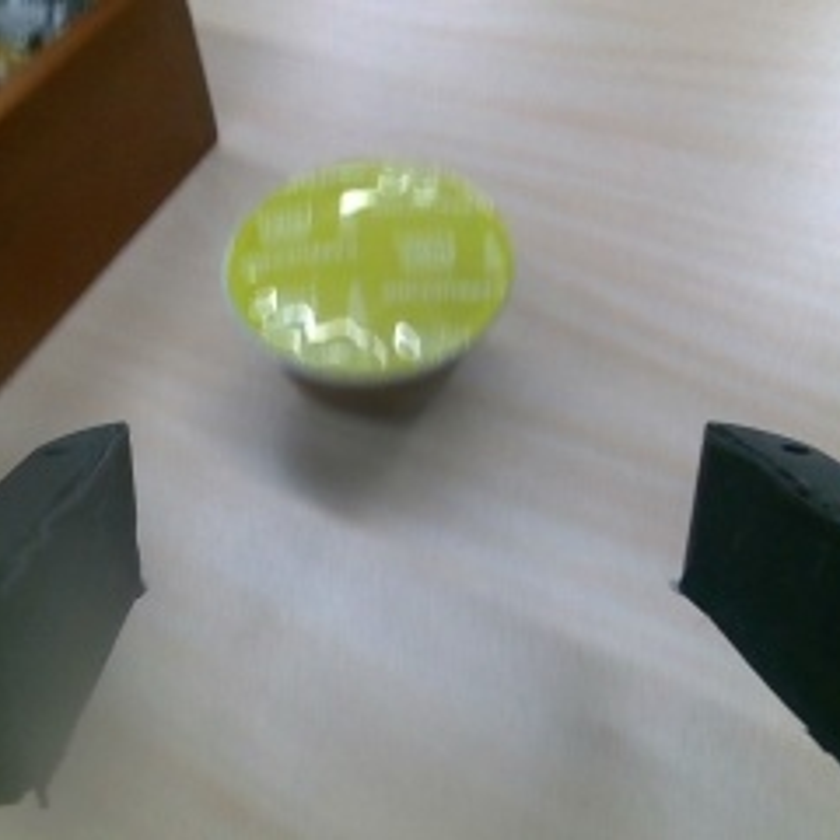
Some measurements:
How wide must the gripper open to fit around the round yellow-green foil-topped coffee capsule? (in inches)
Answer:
2.1 inches.
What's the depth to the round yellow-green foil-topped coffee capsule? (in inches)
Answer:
5.5 inches.
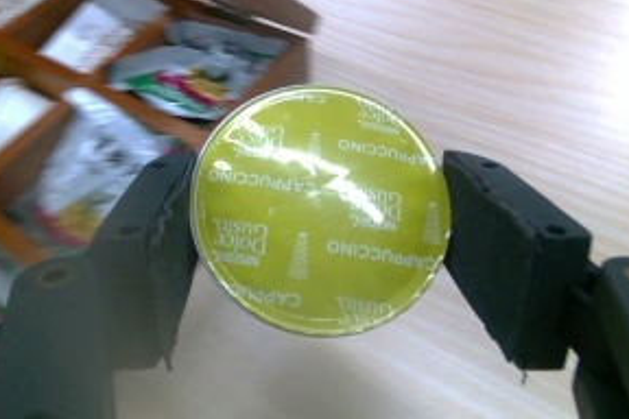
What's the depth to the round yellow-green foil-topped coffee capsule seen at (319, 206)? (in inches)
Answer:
3.4 inches.
